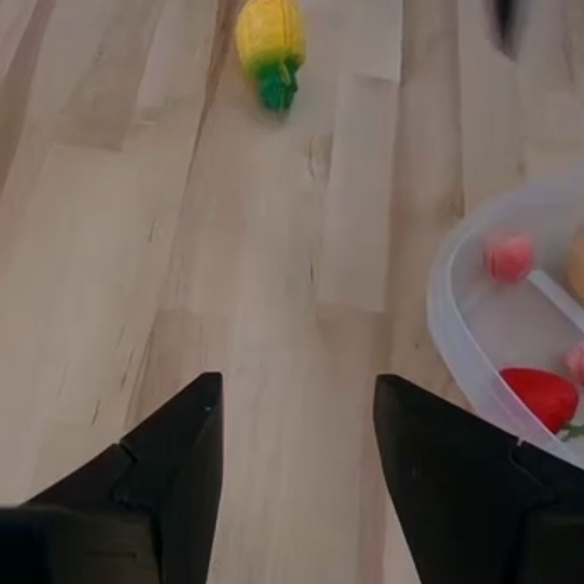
Measure the sideways offset of the tub at (459, 345) from the jaws. Answer in millimeters. Return JSON. Use signs: + is left.
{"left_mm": -101}
How far away along the pointing direction is the tub at (459, 345) from the gripper fingertips, in millimeters? Return JSON.
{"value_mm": 170}
